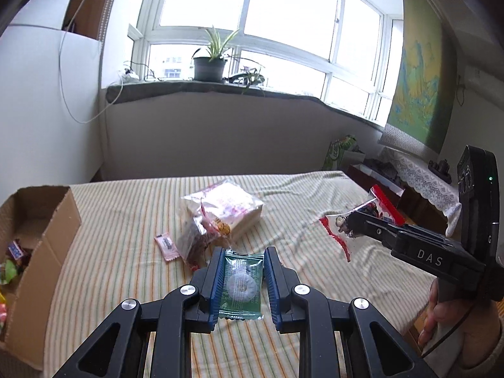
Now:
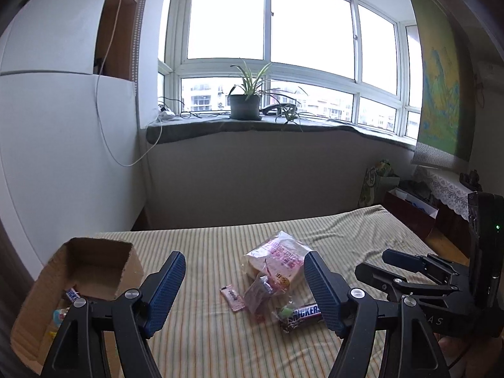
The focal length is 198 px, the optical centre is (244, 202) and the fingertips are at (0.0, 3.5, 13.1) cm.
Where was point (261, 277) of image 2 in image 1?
[194, 218]
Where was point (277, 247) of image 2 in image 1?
[221, 193]
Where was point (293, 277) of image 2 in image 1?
[235, 225]
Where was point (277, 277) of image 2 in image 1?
[215, 221]
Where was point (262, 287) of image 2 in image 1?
[194, 229]
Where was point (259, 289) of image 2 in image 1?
[191, 231]
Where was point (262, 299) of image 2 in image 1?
[194, 243]
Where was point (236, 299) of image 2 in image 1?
[170, 247]
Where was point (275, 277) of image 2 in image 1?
[212, 221]
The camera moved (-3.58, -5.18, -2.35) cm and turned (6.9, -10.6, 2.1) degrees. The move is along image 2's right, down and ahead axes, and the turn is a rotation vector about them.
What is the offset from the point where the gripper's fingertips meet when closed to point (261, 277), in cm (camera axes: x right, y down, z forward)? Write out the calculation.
Match in image 1: (194, 218)
Lens distortion: too large to triangulate
Estimated depth ~ 24.0 cm
Right of the camera ~ 2.1 cm
Down from the camera ~ 9.7 cm
Offset = (right, down, depth) - fingertips = (2.1, 9.7, 24.0) - (0.0, 3.5, 13.1) = (2.1, 6.2, 10.9) cm
Is that point where the fingertips would close? no
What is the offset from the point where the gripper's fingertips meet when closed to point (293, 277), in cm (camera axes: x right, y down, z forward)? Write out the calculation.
Match in image 1: (235, 225)
Lens distortion: too large to triangulate
Estimated depth ~ 27.4 cm
Right of the camera ~ 7.3 cm
Down from the camera ~ 11.3 cm
Offset = (right, down, depth) - fingertips = (7.3, 11.3, 27.4) - (0.0, 3.5, 13.1) = (7.3, 7.8, 14.3) cm
Is that point where the fingertips would close? no
